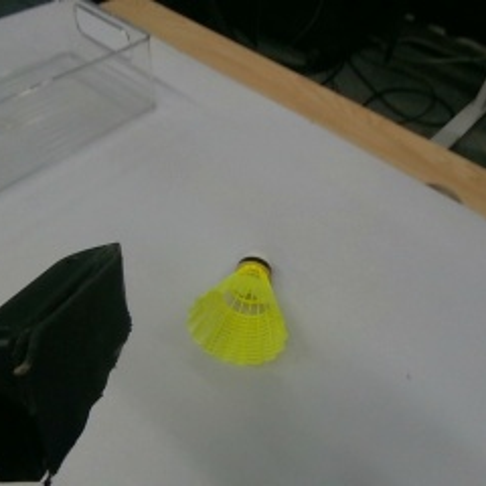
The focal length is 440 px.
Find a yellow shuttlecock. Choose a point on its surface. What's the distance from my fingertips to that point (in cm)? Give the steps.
Where the fingertips would meet: pixel (305, 268), depth ~ 11.2 cm
Yellow shuttlecock: pixel (237, 327), depth ~ 30.2 cm
Forward = object depth - fingertip depth = 30.2 - 11.2 = 19.0 cm
Right of the fingertips ~ -3.1 cm
Down from the fingertips ~ 5.1 cm
Distance = sqrt(forward**2 + right**2 + down**2) = sqrt(19.0**2 + (-3.1)**2 + 5.1**2) = 19.9 cm
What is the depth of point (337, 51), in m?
1.898
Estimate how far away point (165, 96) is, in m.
0.470
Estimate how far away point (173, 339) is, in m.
0.298
